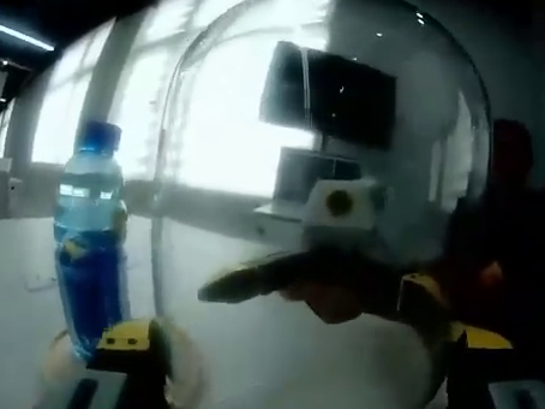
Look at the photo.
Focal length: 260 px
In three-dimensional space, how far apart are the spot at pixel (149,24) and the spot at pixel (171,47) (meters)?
0.698

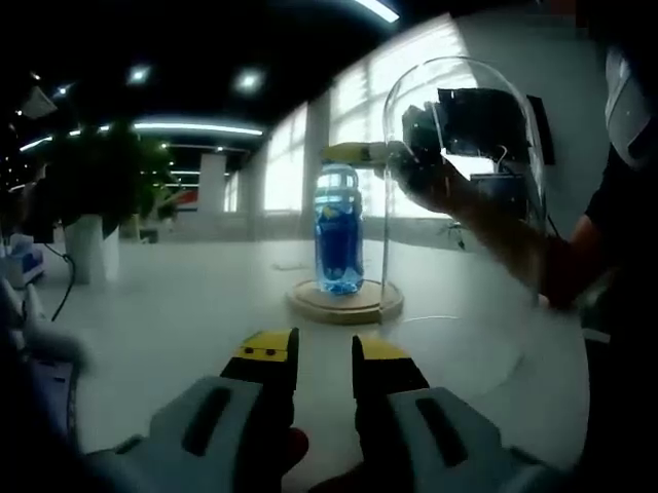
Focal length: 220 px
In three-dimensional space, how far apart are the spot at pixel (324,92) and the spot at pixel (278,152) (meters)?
1.820

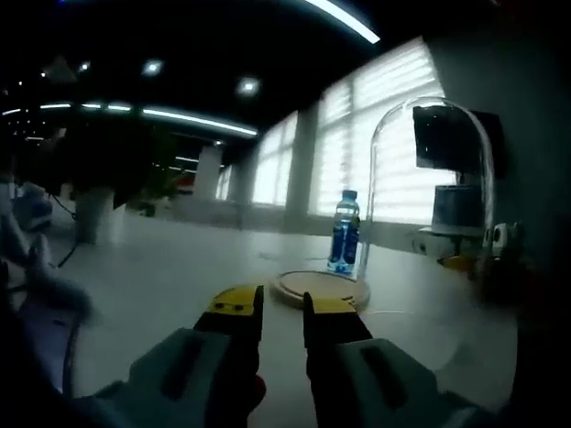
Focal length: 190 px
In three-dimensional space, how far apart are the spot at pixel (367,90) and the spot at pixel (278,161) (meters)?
2.355

